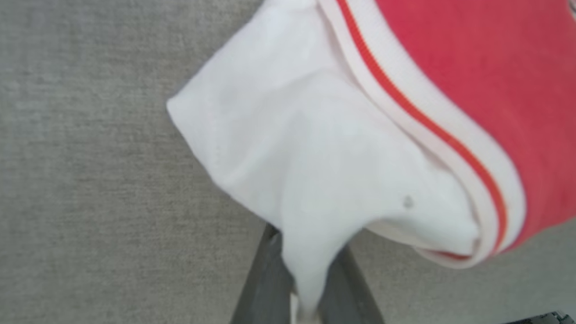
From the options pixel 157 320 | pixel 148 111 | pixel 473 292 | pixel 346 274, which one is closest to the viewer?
pixel 346 274

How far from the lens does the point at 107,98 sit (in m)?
0.086

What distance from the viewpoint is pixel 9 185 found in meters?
0.088

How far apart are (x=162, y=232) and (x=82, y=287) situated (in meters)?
0.034

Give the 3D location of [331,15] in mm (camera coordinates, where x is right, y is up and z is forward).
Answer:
(13, 44, 82)

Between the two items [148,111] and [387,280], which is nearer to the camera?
[148,111]

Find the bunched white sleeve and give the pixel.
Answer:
[304,153]

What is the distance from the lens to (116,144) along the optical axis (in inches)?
3.55

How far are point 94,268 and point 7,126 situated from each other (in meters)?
0.052

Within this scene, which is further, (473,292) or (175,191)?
(473,292)

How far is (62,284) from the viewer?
3.93 inches

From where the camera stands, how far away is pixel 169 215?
0.099 metres

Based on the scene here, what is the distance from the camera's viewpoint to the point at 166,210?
0.322 ft

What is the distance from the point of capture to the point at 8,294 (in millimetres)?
98

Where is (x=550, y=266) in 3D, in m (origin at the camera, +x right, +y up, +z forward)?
(0.148, -0.059, 0.148)

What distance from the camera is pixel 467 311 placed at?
0.478 ft

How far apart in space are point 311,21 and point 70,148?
83 millimetres

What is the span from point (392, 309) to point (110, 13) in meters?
0.156
